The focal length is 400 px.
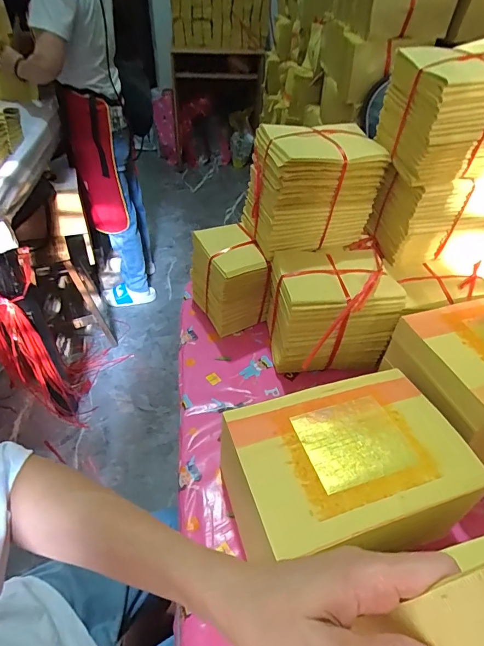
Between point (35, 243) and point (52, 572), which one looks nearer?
point (52, 572)

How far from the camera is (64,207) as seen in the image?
1.42m

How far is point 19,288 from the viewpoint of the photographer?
3.528 feet

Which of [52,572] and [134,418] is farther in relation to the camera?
[134,418]

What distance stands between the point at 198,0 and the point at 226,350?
2.08 meters

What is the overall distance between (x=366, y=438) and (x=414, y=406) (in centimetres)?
7.9

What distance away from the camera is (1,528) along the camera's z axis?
28.8 cm

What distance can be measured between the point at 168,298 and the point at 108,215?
1.500 ft

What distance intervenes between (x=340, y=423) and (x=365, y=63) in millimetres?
1092

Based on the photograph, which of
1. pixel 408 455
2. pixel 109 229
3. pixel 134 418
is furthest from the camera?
pixel 109 229

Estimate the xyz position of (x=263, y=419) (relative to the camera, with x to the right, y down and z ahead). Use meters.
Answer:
(0.024, 0.106, 0.440)

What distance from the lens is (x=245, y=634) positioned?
7.85 inches

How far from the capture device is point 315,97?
58.83 inches

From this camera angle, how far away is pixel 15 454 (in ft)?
1.05

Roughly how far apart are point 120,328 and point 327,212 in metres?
1.33

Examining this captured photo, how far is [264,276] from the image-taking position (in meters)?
0.62

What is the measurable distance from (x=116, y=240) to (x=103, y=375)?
563 millimetres

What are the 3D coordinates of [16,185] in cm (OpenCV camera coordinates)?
(-56.9, -34.7, 100.8)

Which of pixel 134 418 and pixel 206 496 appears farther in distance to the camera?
pixel 134 418

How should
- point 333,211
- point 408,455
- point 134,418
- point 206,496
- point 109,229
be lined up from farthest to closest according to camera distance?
point 109,229, point 134,418, point 333,211, point 206,496, point 408,455

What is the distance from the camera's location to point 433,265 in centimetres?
65.9

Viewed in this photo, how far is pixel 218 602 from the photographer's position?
212 mm

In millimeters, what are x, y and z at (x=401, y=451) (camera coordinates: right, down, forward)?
(166, 134, 416)
